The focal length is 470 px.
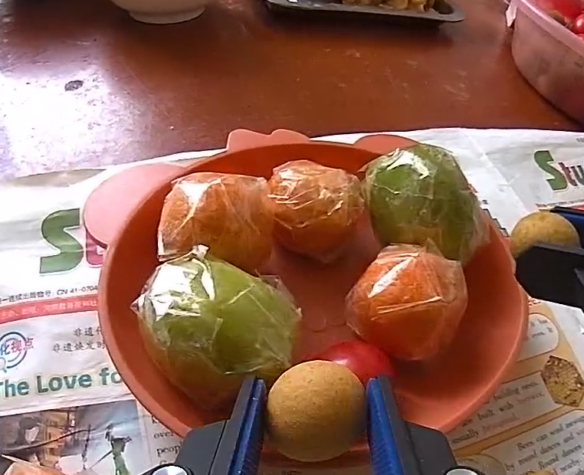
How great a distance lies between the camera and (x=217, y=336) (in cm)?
12.4

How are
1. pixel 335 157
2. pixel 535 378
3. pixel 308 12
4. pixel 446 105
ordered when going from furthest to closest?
pixel 308 12 → pixel 446 105 → pixel 335 157 → pixel 535 378

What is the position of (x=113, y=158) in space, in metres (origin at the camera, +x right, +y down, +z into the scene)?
(-0.090, -0.041, 0.225)

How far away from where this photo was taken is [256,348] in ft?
0.417

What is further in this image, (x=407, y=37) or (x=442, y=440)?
(x=407, y=37)

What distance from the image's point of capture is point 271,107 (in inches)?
10.62

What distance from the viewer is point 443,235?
16.5cm

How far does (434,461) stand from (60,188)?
0.186m

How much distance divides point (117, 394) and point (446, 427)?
0.108m

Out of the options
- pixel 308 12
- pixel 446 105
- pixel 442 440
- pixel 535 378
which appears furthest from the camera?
pixel 308 12

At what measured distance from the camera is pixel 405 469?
0.079 meters

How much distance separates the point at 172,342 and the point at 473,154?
8.27 inches

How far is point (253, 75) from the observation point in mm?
291

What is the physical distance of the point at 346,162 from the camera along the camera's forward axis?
0.686ft

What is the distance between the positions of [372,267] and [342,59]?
8.50 inches

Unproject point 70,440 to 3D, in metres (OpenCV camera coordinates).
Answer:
(-0.074, 0.065, 0.133)

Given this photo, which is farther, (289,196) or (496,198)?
(496,198)

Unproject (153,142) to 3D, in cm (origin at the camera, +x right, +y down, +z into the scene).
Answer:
(-7.2, -5.0, 23.5)

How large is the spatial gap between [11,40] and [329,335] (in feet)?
1.090

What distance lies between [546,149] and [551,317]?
0.135 meters

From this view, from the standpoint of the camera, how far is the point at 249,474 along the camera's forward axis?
0.292 ft

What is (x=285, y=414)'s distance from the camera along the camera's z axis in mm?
108

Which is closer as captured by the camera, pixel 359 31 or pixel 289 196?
pixel 289 196
